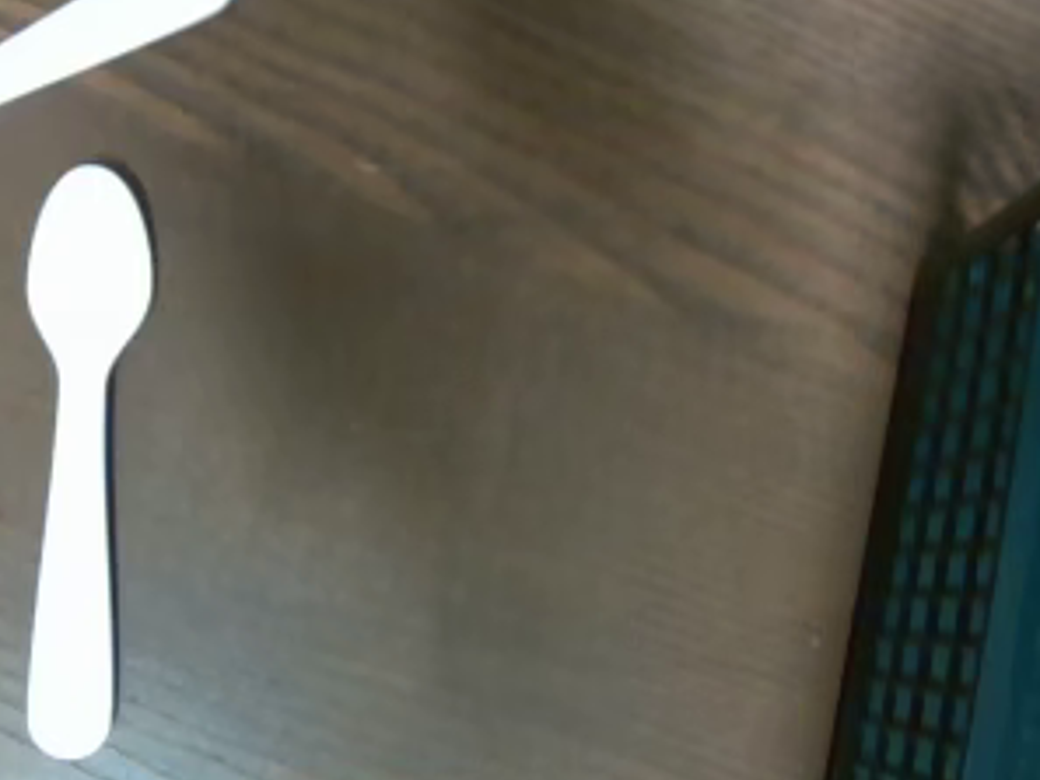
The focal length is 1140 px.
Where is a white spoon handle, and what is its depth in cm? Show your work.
Position in the image: (75, 638)
Endpoints: (71, 372), (71, 757)
Size in pixels = 757 - 372 = 385 px
True size ≈ 10.7 cm
Distance = focal length · true size / size in pixels = 1140 · 10.7 / 385 = 31.7 cm
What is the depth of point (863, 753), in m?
0.319
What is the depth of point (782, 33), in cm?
35.5
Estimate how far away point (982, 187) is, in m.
0.359
